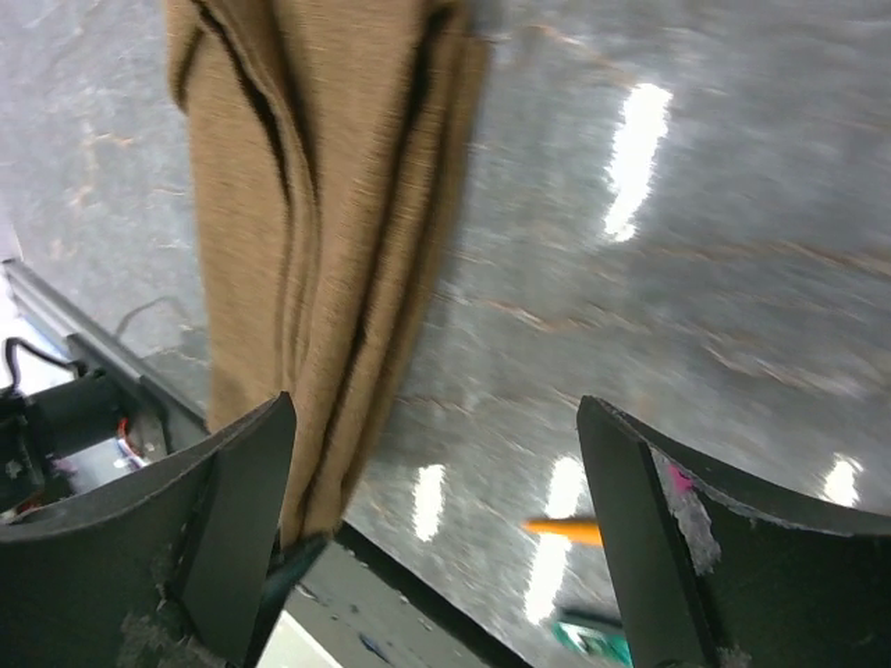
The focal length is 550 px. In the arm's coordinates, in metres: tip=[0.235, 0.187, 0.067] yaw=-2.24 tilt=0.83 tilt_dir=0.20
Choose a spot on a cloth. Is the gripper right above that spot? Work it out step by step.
Cloth: pixel (329, 107)
Going straight down, the gripper lands at: (540, 349)
Offset right in the picture ≈ -0.090 m
Offset up in the picture ≈ 0.080 m
Picture right, in the arm's axes = (cos(yaw), sin(yaw)) = (cos(-2.24), sin(-2.24)) = (-0.620, -0.784)
Picture up, in the arm's axes = (-sin(yaw), cos(yaw)) = (0.784, -0.620)
Move = offset right × picture right + offset up × picture up = -0.090 × (-0.620, -0.784) + 0.080 × (0.784, -0.620) = (0.119, 0.021) m
New position = tip + move = (0.235, 0.187) + (0.119, 0.021) = (0.354, 0.208) m
Length of the move = √(0.119² + 0.021²) = 0.121 m
Lined up (within 0.02 m)? 0.121 ≥ 0.02, so no
